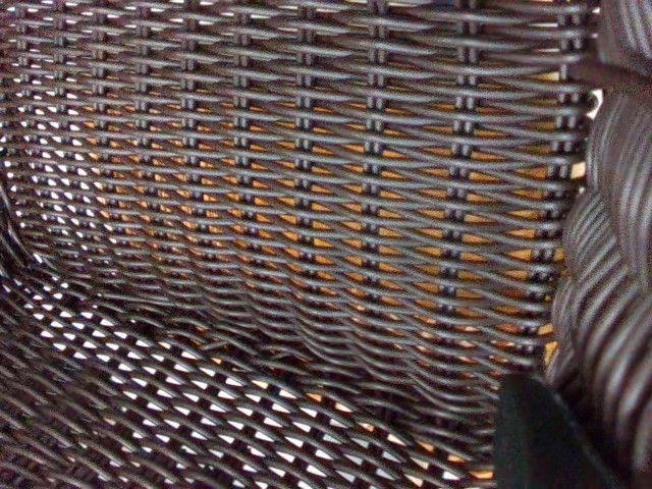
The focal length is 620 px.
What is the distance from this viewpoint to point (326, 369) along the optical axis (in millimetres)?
222

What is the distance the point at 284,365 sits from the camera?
232 millimetres

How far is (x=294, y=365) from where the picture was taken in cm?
23.5
